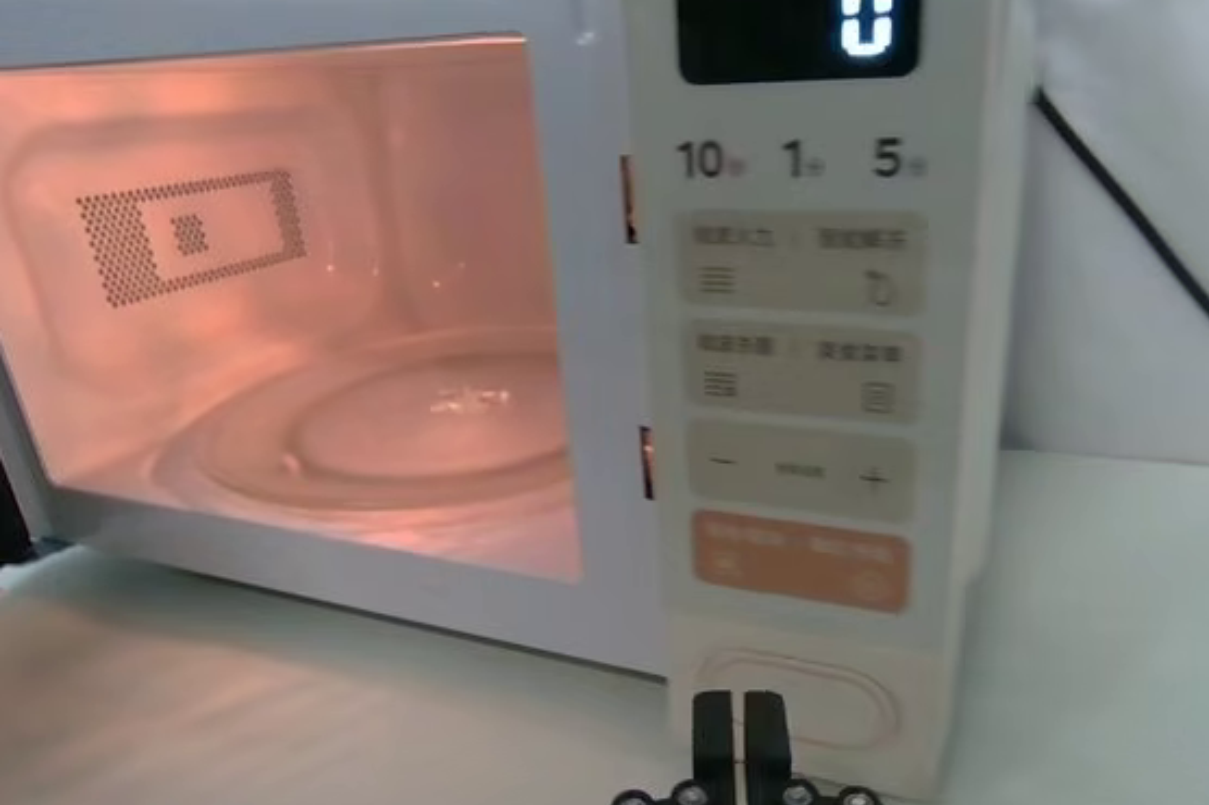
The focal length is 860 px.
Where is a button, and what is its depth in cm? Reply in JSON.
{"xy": [842, 475], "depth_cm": 21.1}
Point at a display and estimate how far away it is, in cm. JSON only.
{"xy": [838, 14], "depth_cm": 17.3}
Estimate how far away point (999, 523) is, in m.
0.416
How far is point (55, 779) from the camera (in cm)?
28.5
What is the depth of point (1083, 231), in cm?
44.2
